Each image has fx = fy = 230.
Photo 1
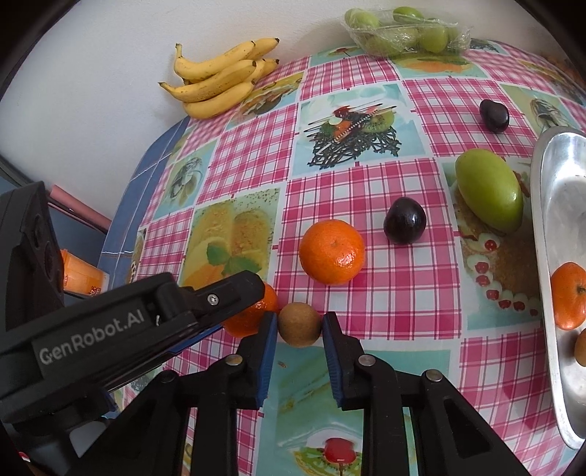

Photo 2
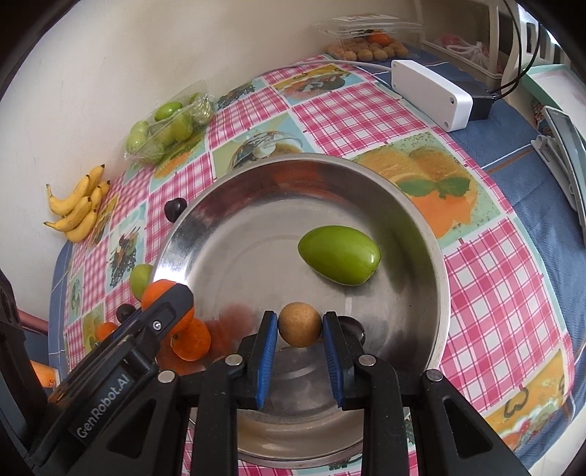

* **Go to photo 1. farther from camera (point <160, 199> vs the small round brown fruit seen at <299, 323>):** point <160, 199>
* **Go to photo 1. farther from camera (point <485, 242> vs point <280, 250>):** point <280, 250>
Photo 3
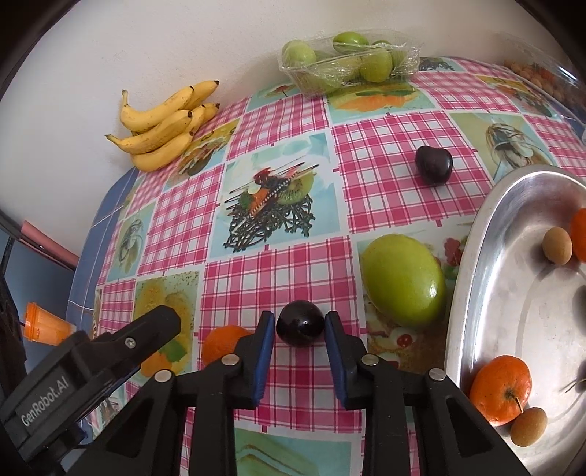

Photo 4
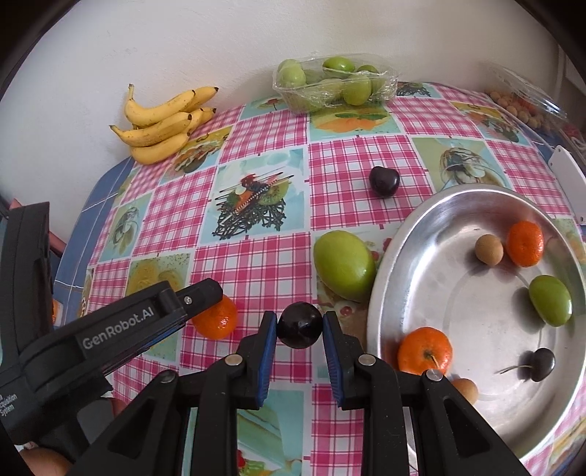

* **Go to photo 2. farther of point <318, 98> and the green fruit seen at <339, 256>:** point <318, 98>
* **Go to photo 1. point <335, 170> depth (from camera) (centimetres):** 16.7
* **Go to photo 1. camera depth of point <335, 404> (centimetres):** 11.1
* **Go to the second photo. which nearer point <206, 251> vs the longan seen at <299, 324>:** longan seen at <299, 324>
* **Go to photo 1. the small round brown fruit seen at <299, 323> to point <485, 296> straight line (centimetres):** 10.8
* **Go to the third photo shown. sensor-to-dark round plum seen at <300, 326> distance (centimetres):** 11.3
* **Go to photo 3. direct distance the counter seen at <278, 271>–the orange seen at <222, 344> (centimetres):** 6.4
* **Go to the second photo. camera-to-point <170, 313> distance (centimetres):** 11.0
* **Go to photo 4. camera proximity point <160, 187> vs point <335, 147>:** point <335, 147>
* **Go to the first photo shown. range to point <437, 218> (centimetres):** 12.0
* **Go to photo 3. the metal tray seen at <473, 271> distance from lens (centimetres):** 7.9
